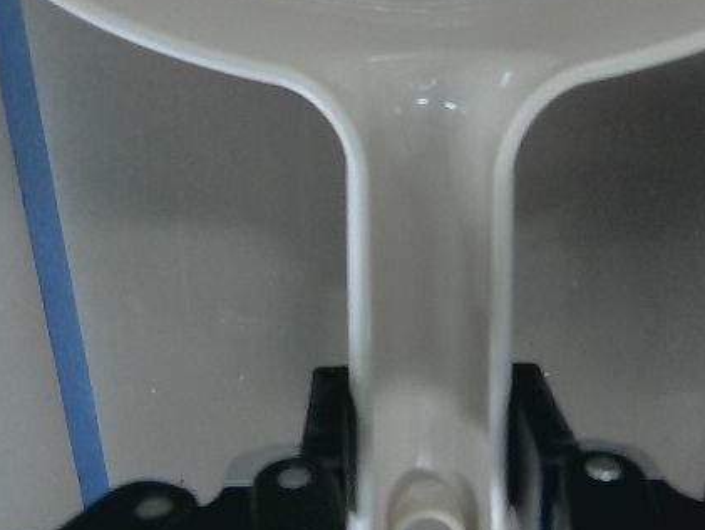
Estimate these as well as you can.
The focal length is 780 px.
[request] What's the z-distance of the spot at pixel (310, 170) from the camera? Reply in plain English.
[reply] From where the picture was taken, the spot at pixel (310, 170) is about 210 mm away.
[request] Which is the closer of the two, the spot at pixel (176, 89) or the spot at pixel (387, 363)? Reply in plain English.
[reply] In the depth comparison of the spot at pixel (176, 89) and the spot at pixel (387, 363), the closer one is the spot at pixel (387, 363).
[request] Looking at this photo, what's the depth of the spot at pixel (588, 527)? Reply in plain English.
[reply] The camera is separated from the spot at pixel (588, 527) by 97 mm.
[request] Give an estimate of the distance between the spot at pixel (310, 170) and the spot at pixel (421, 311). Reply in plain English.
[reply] The direct distance between the spot at pixel (310, 170) and the spot at pixel (421, 311) works out to 63 mm.
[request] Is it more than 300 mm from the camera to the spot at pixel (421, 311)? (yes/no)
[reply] no
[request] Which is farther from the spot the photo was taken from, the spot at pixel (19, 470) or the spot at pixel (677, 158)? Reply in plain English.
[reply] When the spot at pixel (19, 470) and the spot at pixel (677, 158) are compared by camera distance, the farther is the spot at pixel (19, 470).
